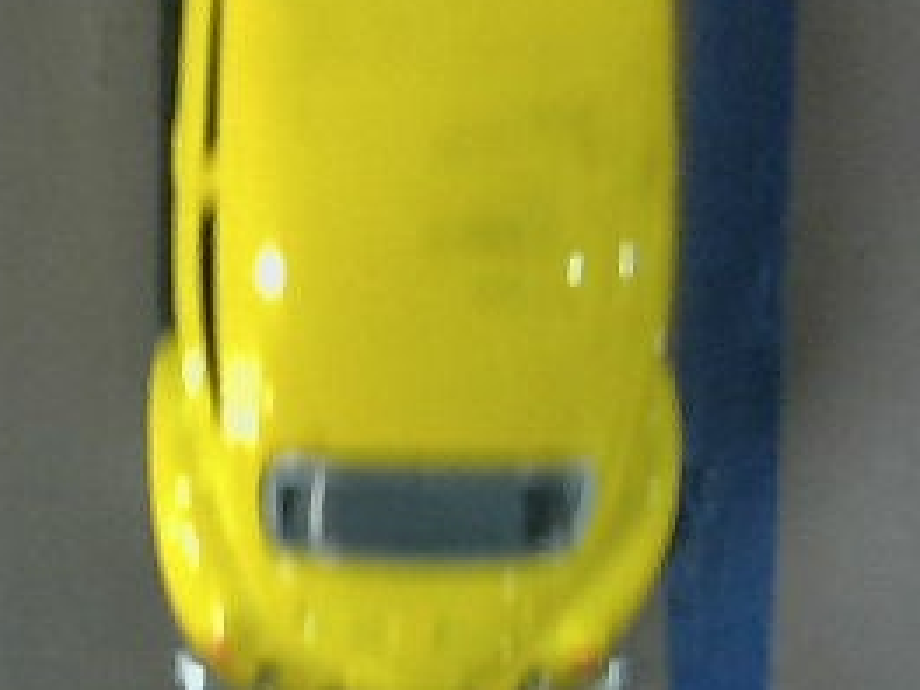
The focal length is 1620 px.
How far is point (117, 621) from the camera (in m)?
0.171
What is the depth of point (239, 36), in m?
0.135
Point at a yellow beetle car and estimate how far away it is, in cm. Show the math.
Location: (414, 443)
Edges: (169, 239), (676, 239)
Span in pixels = 676 - 169 = 507 px
Actual span ≈ 4.4 cm
Distance = focal length × actual span / span in pixels = 1620 × 4.4 / 507 = 14.1 cm
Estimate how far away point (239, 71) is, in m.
0.135
